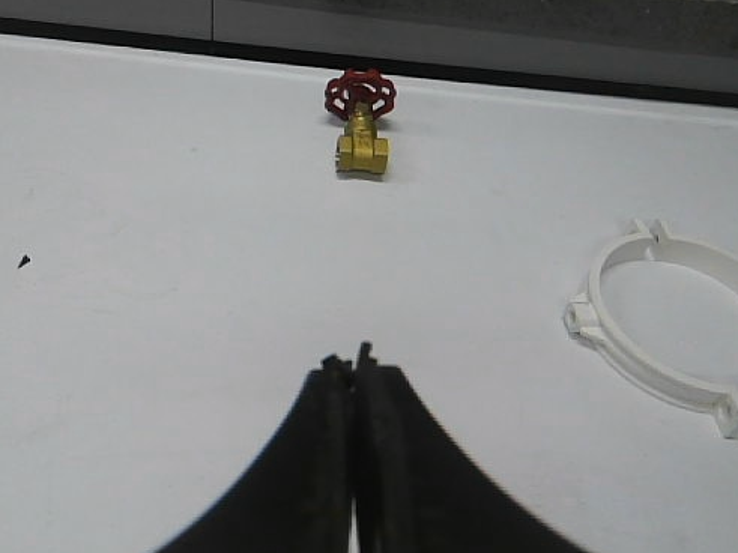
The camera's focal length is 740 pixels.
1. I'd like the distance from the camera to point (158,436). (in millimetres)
Close to 359 millimetres.
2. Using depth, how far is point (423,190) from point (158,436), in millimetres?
Approximately 248 millimetres.
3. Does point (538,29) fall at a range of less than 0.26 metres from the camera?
Nope.
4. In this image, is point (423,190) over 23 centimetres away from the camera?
Yep.
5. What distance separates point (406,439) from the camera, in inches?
The camera is 3.8 inches from point (406,439).
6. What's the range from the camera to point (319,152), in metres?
About 0.520 metres from the camera.
